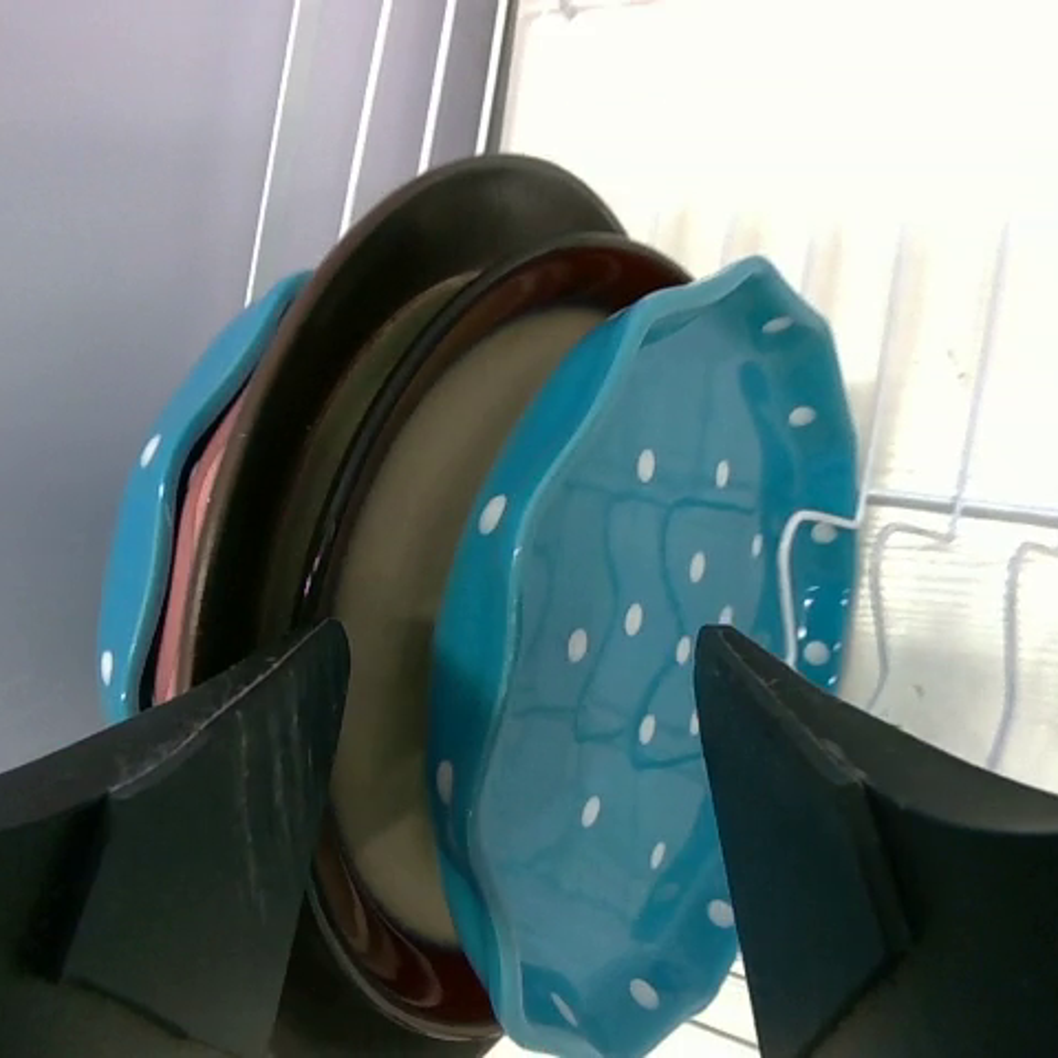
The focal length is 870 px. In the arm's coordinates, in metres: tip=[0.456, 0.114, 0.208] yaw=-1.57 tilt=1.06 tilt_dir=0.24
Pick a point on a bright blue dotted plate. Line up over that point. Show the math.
Bright blue dotted plate: pixel (135, 574)
Where the gripper would land: (519, 641)
Offset right in the image ≈ -0.085 m
Offset up in the image ≈ 0.015 m
Image right, in the arm's axes = (cos(yaw), sin(yaw)) = (cos(-1.57), sin(-1.57)) = (0.001, -1.000)
Image up, in the arm's axes = (-sin(yaw), cos(yaw)) = (1.000, 0.001)
Move = offset right × image right + offset up × image up = -0.085 × (0.001, -1.000) + 0.015 × (1.000, 0.001) = (0.015, 0.085) m
Target = tip + move = (0.456, 0.114) + (0.015, 0.085) = (0.471, 0.199) m
Length of the move = √(0.015² + 0.085²) = 0.086 m
Already lined up (within 0.02 m)? 0.086 ≥ 0.02, so no
